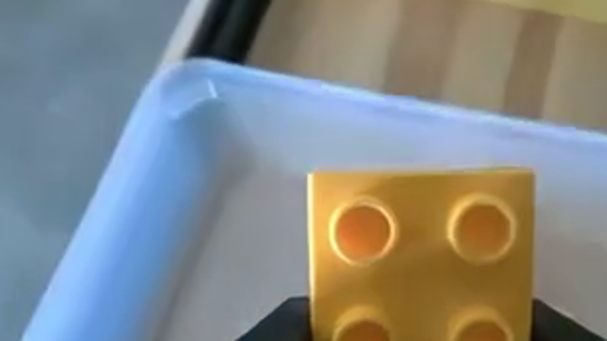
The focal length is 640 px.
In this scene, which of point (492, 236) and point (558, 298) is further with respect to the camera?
point (558, 298)

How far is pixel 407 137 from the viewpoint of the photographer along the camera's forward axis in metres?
0.239

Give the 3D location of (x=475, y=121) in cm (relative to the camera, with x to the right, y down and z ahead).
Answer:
(5.8, -1.6, 21.3)

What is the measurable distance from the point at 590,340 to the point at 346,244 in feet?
0.119

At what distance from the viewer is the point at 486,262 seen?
86mm

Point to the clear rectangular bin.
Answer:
(118, 304)

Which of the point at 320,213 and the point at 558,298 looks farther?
the point at 558,298

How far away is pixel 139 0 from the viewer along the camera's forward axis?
159.7cm

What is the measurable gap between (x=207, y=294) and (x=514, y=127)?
0.458ft

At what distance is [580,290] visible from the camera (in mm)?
232

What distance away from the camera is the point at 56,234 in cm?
133.9

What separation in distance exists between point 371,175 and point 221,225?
7.78 inches

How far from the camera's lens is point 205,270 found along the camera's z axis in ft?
0.888

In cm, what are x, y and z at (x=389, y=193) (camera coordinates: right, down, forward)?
(1.2, 0.3, 8.9)

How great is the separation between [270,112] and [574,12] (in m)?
0.147

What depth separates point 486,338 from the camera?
87mm

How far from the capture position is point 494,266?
0.087 metres

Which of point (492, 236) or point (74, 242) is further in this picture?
point (74, 242)
